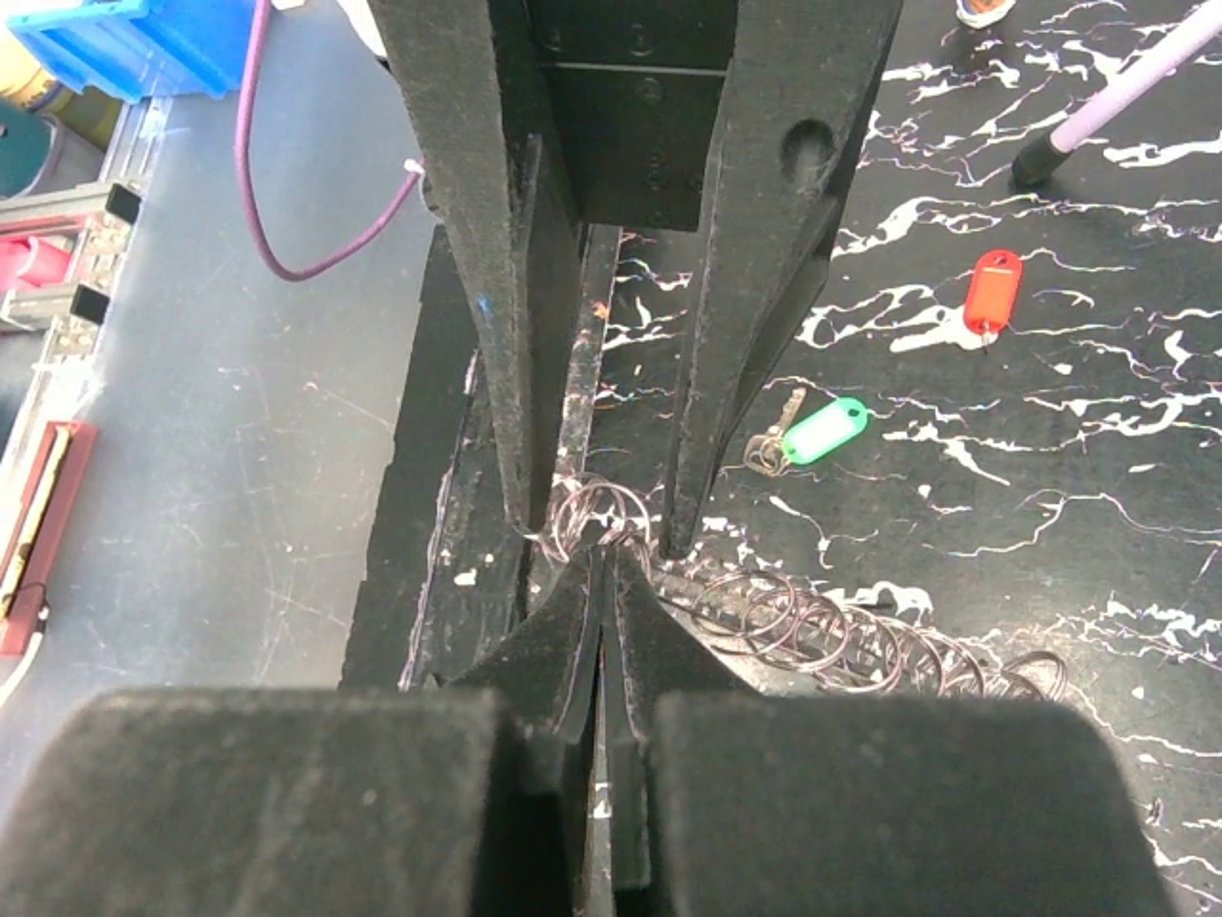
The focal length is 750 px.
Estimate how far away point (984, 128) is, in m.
0.421
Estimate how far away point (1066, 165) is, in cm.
39.8
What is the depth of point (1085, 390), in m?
0.366
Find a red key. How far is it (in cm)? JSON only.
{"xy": [999, 272], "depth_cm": 39.3}
